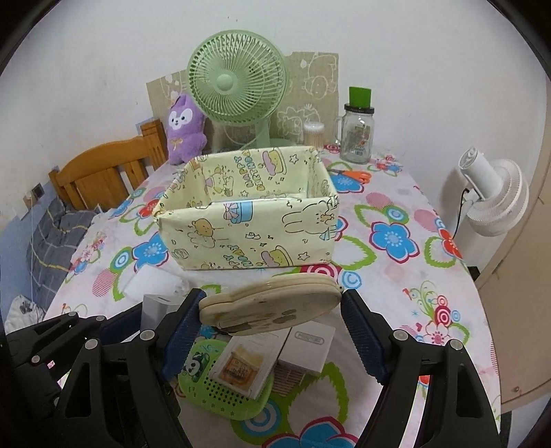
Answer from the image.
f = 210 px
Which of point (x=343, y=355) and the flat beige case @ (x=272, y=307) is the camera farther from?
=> Point (x=343, y=355).
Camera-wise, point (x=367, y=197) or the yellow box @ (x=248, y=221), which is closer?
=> The yellow box @ (x=248, y=221).
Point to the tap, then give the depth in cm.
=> Not found.
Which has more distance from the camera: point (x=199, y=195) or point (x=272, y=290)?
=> Point (x=199, y=195).
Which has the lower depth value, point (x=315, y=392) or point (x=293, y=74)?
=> Point (x=315, y=392).
